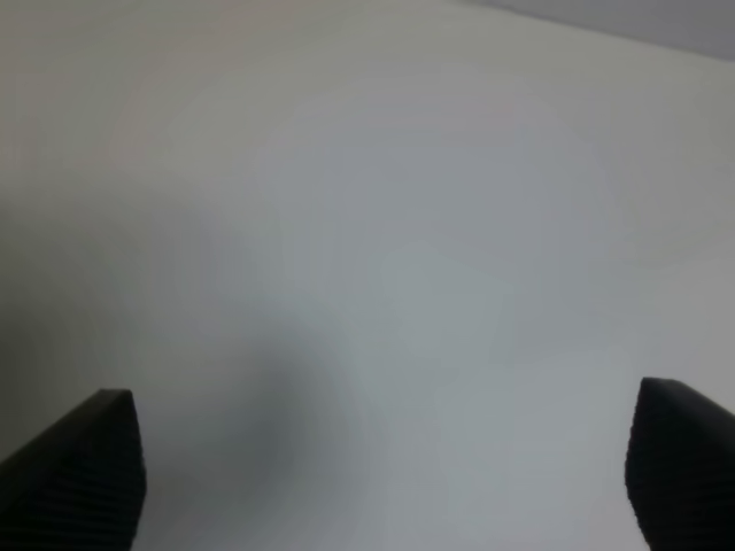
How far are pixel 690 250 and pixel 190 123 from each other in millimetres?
218

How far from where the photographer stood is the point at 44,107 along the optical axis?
28.6 centimetres

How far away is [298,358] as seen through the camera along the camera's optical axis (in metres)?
0.244

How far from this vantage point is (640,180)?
312 mm

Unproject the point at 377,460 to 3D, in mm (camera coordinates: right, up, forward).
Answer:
(4, -60, 229)

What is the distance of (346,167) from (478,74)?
9.1cm

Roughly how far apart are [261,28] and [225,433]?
0.198 metres

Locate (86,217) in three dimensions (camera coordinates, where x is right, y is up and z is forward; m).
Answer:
(-0.104, 0.023, 0.262)

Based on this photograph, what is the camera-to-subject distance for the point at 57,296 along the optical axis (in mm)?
243

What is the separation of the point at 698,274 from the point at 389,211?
13.0 cm

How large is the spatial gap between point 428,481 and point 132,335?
112mm

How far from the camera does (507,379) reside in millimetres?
251

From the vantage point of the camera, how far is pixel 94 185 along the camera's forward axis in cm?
27.0

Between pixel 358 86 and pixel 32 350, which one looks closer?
pixel 32 350

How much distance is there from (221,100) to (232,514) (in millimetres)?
176

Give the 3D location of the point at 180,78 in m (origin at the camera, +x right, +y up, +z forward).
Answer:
(-0.081, 0.088, 0.306)

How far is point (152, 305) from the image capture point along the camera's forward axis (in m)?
0.247

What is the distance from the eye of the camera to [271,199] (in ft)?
0.913

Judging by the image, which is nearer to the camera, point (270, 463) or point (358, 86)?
point (270, 463)

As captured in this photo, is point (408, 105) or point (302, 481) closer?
point (302, 481)

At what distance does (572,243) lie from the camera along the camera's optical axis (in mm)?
288
